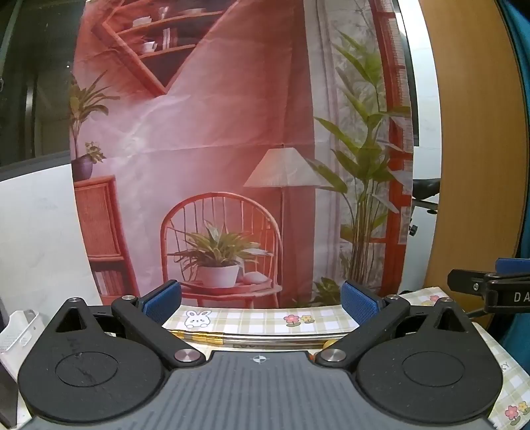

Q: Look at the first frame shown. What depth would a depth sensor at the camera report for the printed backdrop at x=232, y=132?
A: 66.5 centimetres
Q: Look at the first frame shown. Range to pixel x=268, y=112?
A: 65.8 centimetres
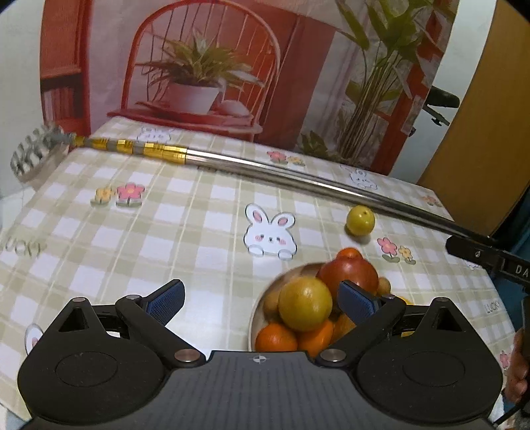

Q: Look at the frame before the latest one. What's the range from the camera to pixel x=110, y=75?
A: 56.7 centimetres
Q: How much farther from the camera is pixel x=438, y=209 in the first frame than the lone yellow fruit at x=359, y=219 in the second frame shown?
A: 29.2 centimetres
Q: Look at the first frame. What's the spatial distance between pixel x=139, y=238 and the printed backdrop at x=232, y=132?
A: 43.7 centimetres
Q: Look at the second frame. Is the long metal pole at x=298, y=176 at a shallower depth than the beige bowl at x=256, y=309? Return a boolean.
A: false
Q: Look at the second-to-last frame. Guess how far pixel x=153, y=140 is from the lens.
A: 64.6 centimetres
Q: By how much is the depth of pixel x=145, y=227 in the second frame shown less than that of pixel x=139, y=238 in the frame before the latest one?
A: 46.1 centimetres
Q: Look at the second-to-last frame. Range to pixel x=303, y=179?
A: 71.7 centimetres
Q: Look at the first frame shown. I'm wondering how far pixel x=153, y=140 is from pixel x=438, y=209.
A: 87.9 centimetres
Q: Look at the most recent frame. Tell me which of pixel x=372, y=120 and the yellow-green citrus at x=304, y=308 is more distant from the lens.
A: pixel x=372, y=120
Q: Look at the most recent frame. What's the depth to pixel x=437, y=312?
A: 7.4 centimetres
